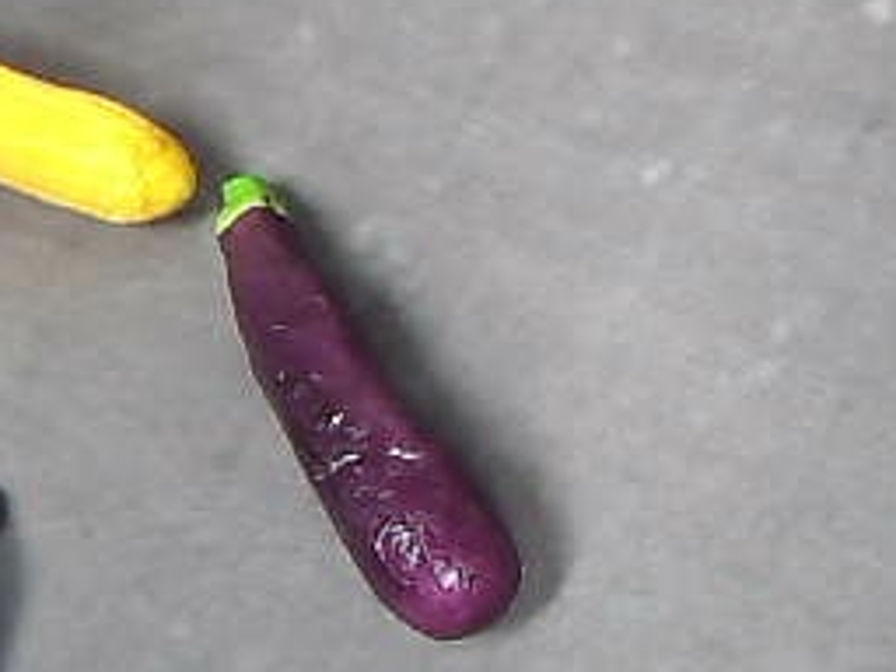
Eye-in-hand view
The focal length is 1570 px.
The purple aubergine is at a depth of 396 millimeters.
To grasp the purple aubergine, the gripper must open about 31 millimeters.
